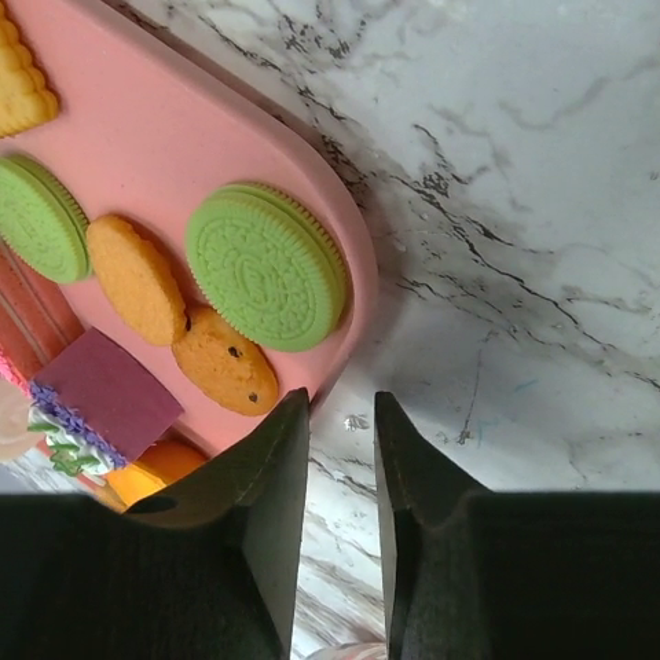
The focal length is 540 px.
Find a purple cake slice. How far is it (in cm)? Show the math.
Location: (95, 392)
Endpoints: (52, 362), (142, 452)
Apparent size = √((142 − 52)² + (452 − 362)²) = 127 px
Physical size ≈ 4.7 cm
Distance = focal length × physical size / apparent size = 540 × 4.7 / 127 = 20.0 cm
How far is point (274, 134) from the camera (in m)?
0.105
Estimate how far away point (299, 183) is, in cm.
10.9
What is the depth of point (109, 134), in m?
0.133
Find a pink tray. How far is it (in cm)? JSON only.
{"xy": [150, 134], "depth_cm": 12.5}
